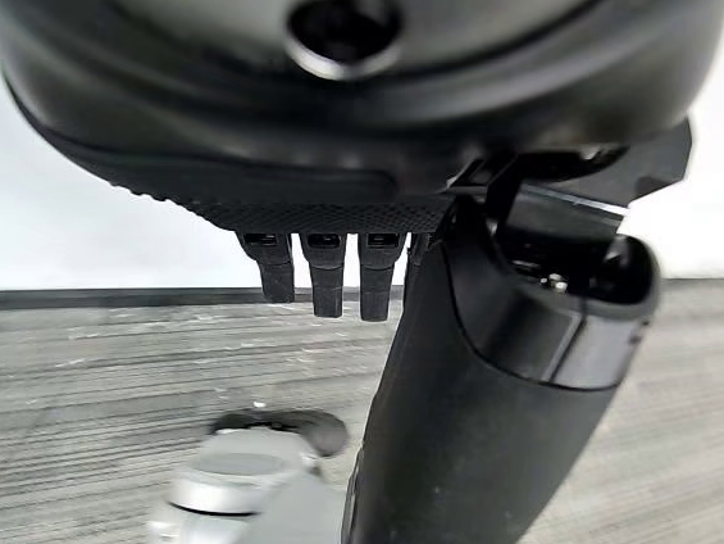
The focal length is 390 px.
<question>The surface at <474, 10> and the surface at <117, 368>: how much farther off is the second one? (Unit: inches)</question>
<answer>18.5 in.</answer>
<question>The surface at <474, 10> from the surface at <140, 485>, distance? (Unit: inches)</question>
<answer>24.3 in.</answer>
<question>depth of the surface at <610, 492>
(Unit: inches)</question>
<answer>26.2 in.</answer>
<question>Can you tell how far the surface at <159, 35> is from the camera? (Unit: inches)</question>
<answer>1.7 in.</answer>
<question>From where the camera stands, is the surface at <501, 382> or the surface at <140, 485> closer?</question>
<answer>The surface at <501, 382>.</answer>
